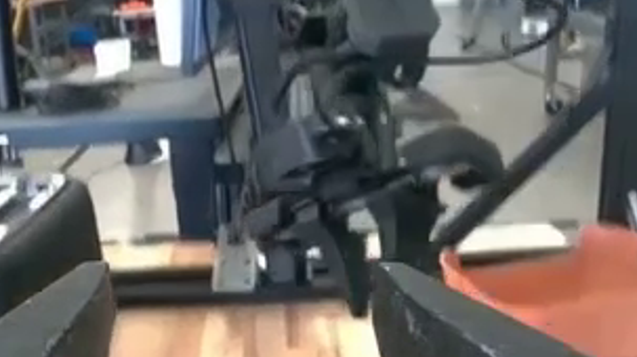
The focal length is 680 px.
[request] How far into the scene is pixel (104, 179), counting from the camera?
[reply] Its depth is about 361.2 centimeters.
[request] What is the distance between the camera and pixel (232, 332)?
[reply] It's about 72.3 centimeters away.
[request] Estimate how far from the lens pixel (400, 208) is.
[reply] Estimated at 47.9 centimeters.
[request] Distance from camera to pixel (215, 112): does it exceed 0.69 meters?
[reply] yes
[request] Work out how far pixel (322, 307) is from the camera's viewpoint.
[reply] I'd say 77.2 centimeters.
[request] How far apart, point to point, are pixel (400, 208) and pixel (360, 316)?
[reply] Somewhere around 8.7 centimeters.
